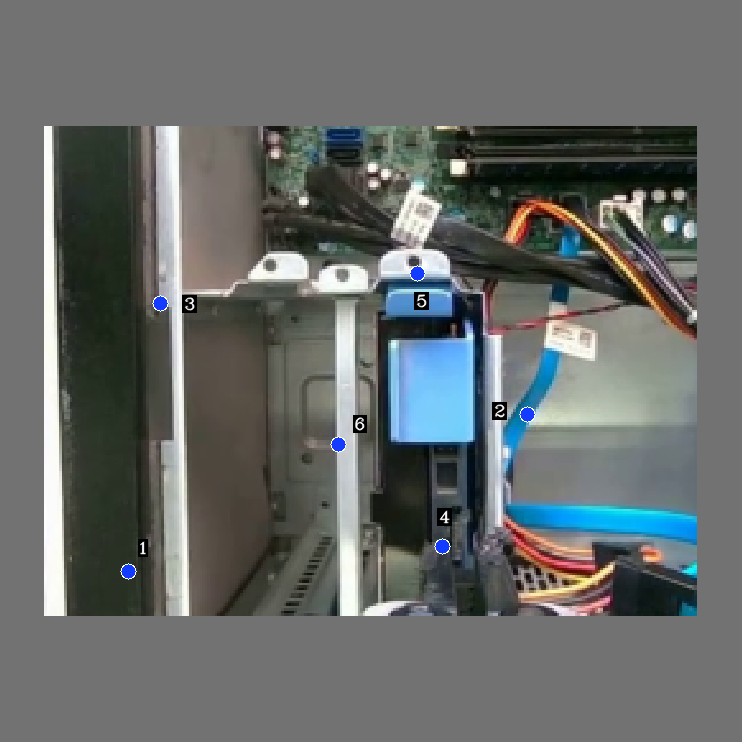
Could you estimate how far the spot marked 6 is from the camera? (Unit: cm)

16.6

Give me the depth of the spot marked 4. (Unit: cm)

16.4

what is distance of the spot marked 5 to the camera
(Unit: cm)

15.4

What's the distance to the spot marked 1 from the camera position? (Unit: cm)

15.5

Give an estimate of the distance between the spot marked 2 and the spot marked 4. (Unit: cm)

10.5

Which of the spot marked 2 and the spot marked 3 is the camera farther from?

spot marked 2

